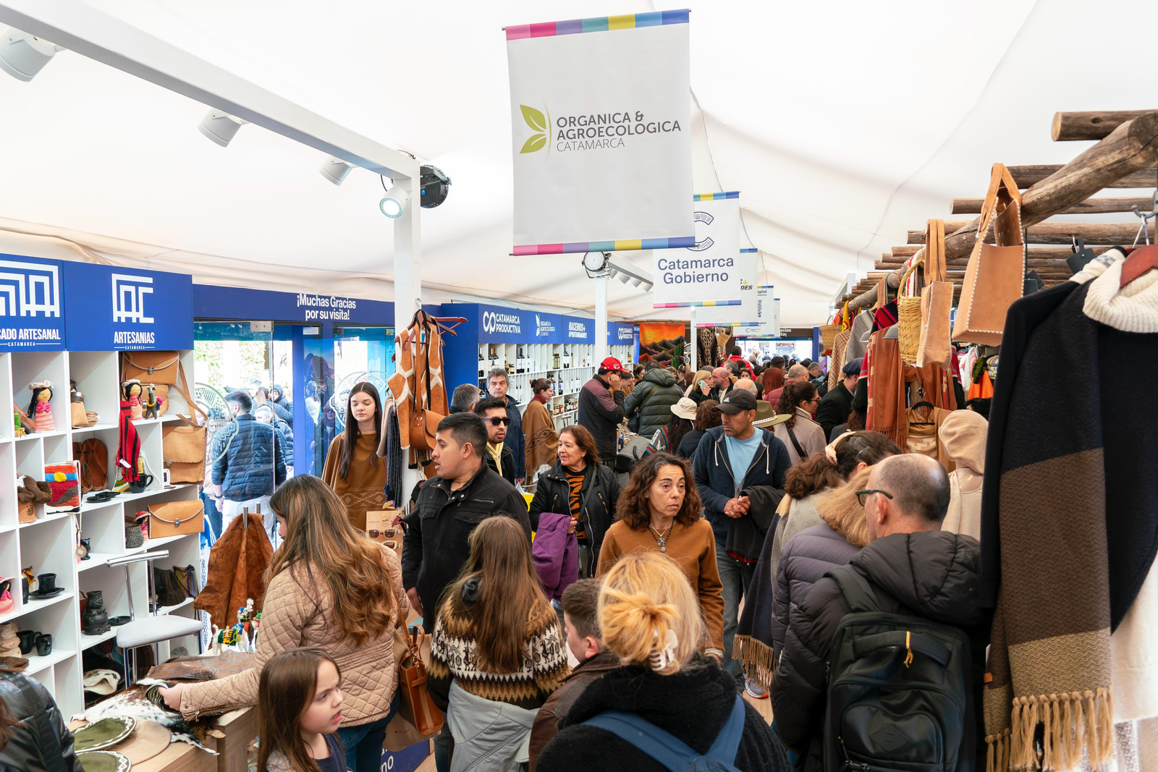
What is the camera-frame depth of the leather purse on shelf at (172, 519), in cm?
484.4
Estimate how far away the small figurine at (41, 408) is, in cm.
410.2
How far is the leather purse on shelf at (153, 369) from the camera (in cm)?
487.5
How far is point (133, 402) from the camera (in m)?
4.676
